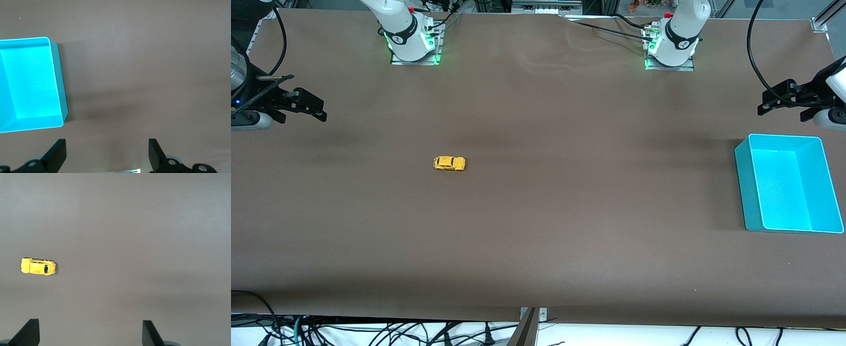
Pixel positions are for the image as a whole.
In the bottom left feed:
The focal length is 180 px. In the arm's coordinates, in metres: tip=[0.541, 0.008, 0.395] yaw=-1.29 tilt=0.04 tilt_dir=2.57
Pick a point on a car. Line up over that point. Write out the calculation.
Car: pixel (38, 266)
Going straight down, the gripper lands at: (103, 261)
Error right in the picture ≈ -0.193 m
Error up in the picture ≈ -0.011 m
Picture right, in the arm's axes = (cos(yaw), sin(yaw)) = (cos(-1.29), sin(-1.29)) = (0.277, -0.961)
Picture up, in the arm's axes = (-sin(yaw), cos(yaw)) = (0.961, 0.277)
Move = error right × picture right + error up × picture up = -0.193 × (0.277, -0.961) + (-0.011) × (0.961, 0.277) = (-0.064, 0.182) m
Target = tip + move = (0.541, 0.008) + (-0.064, 0.182) = (0.477, 0.190) m
Distance to move = √((-0.064)² + 0.182²) = 0.193 m
Lined up before the move (within 0.02 m)? 0.193 ≥ 0.02, so no
